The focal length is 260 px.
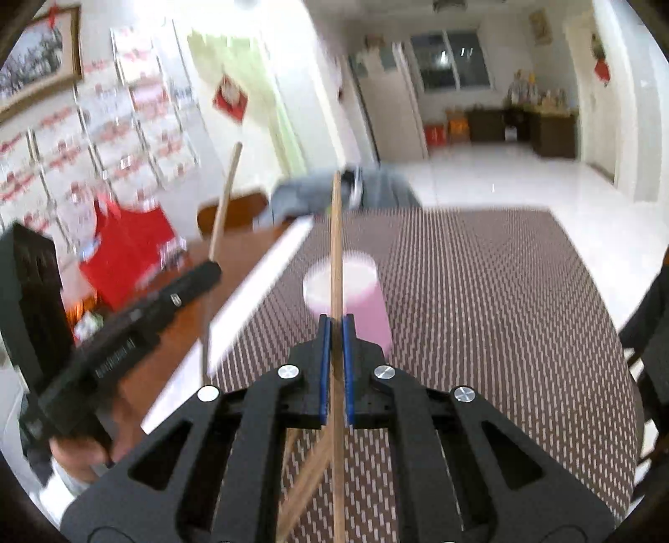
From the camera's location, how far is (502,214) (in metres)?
0.455

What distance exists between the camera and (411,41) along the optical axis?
3.117 m

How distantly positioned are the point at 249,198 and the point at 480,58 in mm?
4659

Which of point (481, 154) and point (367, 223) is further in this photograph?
point (481, 154)

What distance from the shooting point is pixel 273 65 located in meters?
1.786

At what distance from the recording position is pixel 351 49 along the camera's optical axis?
9.581 ft

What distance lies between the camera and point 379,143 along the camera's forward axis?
338.7 centimetres

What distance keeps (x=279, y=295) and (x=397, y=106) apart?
11.252ft

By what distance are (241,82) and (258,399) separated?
214.8 centimetres

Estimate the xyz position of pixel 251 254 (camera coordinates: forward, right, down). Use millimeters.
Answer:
(628, -209, -8)

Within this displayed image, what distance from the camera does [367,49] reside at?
8.882 feet

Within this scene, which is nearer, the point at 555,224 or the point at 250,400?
the point at 250,400

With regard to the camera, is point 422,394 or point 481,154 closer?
point 422,394

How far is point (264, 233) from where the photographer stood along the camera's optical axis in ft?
2.363

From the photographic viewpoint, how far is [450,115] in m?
3.594

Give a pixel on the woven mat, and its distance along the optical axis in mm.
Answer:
(481, 293), 318 mm

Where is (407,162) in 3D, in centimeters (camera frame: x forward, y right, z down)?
(342.2, 104.7, -136.6)

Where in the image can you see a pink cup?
(360,293)

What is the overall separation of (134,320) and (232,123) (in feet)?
6.318
